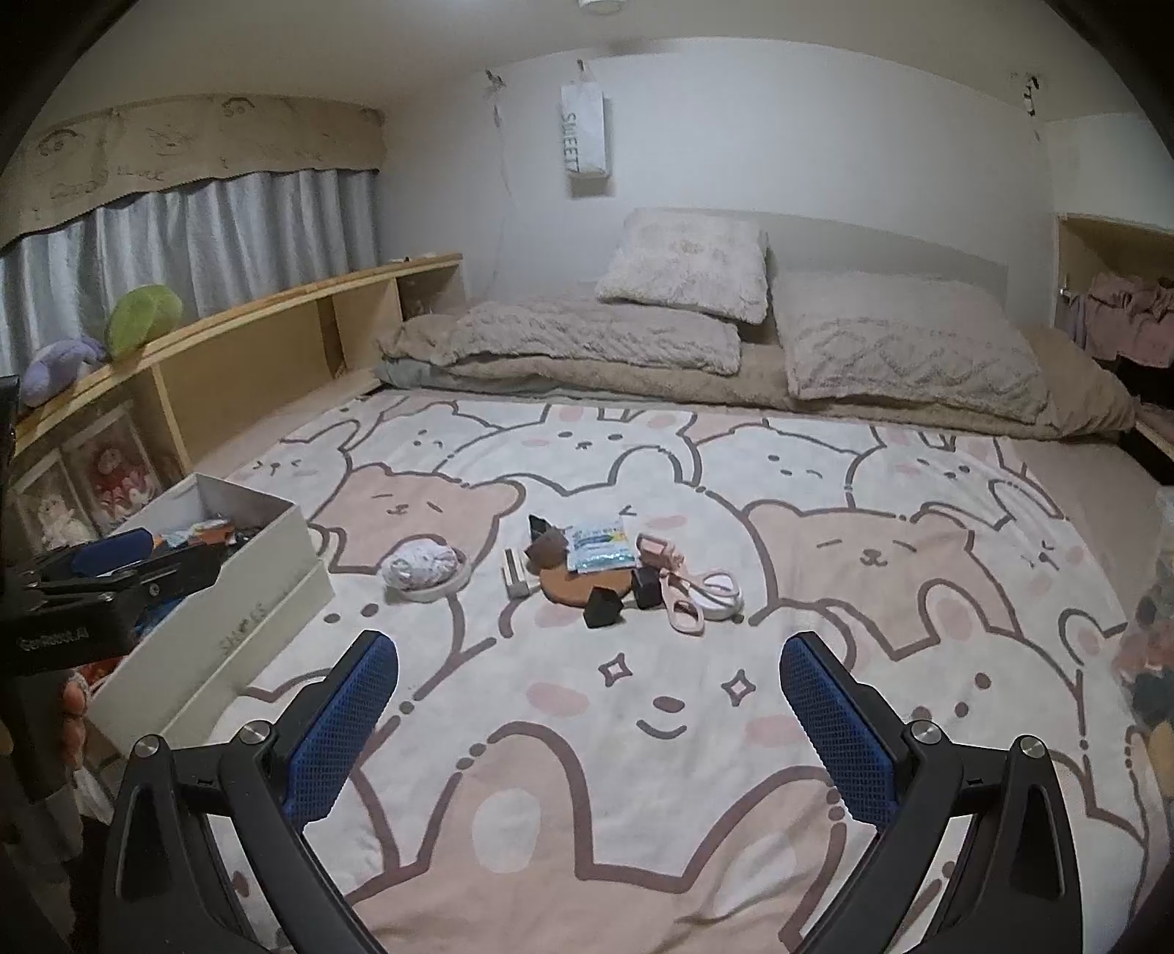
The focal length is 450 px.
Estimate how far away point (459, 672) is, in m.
0.352
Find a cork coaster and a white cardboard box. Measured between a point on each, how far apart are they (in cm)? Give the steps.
Cork coaster: pixel (564, 588), depth ≈ 42.9 cm
White cardboard box: pixel (213, 641), depth ≈ 27.9 cm
Offset across the image ≈ 30.5 cm
Depth offset = 42.9 − 27.9 = 15.0 cm
Total distance = √(offset across the image² + depth offset²) = √(30.5² + 15.0²) = 34.0 cm
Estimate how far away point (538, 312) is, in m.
0.927
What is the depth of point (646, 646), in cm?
36.6
